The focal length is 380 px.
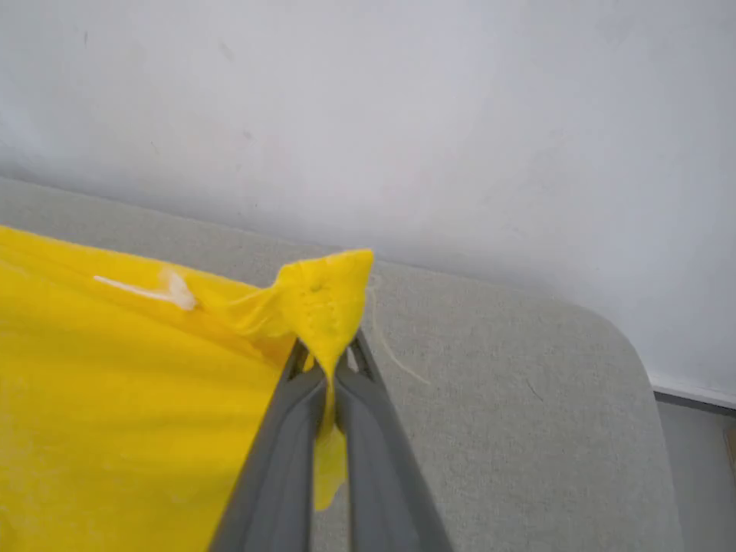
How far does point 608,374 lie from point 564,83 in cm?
26.2

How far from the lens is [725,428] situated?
686mm

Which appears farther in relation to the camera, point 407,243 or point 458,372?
point 407,243

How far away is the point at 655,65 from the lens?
0.301 metres

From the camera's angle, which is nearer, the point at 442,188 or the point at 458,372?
the point at 458,372

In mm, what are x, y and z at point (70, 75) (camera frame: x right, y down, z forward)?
(-340, -231, 392)

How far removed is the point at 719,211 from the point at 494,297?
0.253 m

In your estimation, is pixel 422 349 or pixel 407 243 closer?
pixel 422 349

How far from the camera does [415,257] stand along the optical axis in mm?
541

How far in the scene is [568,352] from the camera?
1.221ft

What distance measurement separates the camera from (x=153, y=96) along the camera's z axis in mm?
402

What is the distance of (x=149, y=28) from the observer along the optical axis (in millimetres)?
331

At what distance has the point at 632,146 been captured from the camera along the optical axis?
1.200 feet

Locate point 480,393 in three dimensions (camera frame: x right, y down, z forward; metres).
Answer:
(0.093, 0.099, 0.326)

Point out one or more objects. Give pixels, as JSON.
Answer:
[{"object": "garment", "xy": [74, 346]}]

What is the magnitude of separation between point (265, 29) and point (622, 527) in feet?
1.613

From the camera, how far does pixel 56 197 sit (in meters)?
0.365

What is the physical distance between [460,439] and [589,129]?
297 millimetres
